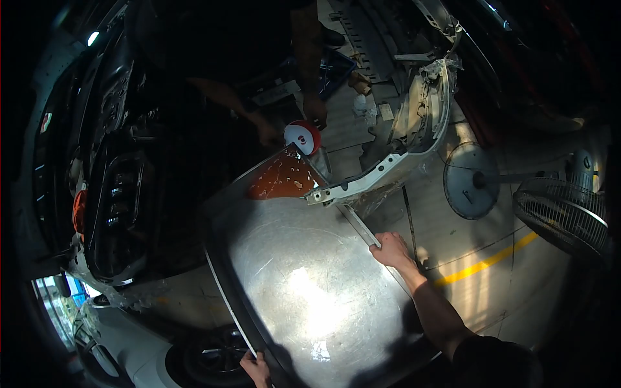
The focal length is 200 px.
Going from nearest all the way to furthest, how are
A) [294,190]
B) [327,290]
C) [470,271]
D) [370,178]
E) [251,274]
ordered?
[370,178], [327,290], [251,274], [294,190], [470,271]

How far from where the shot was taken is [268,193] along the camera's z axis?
72.3 cm

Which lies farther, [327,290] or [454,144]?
[454,144]

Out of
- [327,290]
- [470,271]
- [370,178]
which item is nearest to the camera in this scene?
[370,178]

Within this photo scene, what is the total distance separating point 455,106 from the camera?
92.7cm

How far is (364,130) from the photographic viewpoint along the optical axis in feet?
3.490

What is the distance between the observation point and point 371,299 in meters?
0.494

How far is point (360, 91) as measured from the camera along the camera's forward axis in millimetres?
1050

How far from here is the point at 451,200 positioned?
96.0cm

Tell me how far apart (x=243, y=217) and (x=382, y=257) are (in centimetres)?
50.9

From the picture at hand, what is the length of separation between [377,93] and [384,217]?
710mm

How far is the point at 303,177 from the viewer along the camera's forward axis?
700 mm

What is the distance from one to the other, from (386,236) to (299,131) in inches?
21.88

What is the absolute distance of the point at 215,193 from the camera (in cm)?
71.5

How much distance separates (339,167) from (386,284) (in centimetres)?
73.9

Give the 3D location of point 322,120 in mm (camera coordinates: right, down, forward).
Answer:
(18, -262, 719)

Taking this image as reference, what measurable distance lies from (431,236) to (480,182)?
0.431m

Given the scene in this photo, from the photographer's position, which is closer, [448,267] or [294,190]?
[294,190]

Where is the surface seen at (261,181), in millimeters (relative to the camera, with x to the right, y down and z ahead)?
(-213, -34, 733)

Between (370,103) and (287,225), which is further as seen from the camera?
(370,103)

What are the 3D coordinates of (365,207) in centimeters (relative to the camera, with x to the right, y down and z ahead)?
(13.4, 4.9, 54.8)

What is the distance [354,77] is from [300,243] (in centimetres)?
94.5

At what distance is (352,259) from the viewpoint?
569 millimetres
